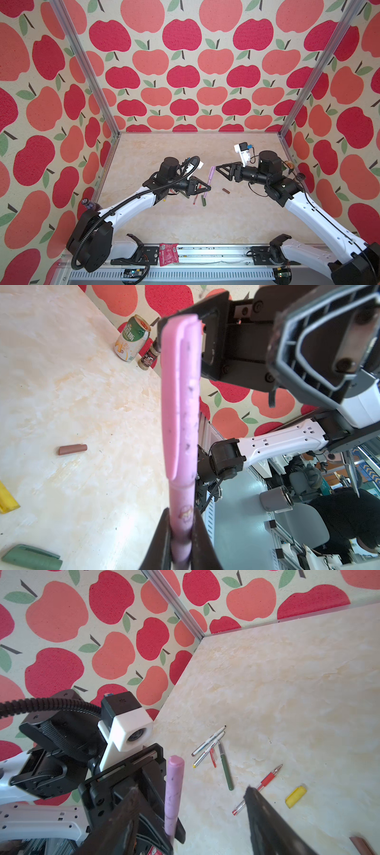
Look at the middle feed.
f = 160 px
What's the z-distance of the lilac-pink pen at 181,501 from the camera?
7 centimetres.

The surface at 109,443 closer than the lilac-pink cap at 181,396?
No.

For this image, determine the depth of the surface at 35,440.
23 centimetres.

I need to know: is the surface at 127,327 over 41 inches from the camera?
No.

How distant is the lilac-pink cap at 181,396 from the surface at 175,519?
5 centimetres.

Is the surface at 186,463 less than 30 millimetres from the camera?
No.

